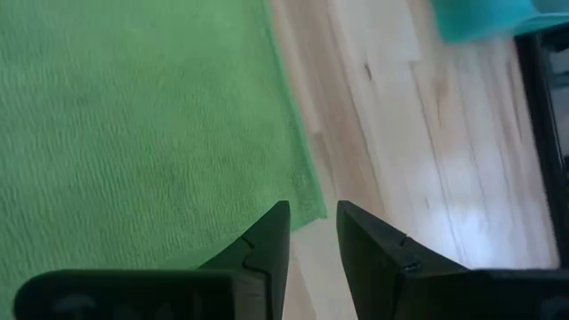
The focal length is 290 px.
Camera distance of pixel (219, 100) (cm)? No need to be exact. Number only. 14
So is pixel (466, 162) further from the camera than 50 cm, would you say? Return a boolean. False
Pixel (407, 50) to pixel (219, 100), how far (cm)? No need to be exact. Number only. 17
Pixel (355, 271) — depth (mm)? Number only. 85
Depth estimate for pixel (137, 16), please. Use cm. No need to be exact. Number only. 13
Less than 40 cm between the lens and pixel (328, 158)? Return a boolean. True
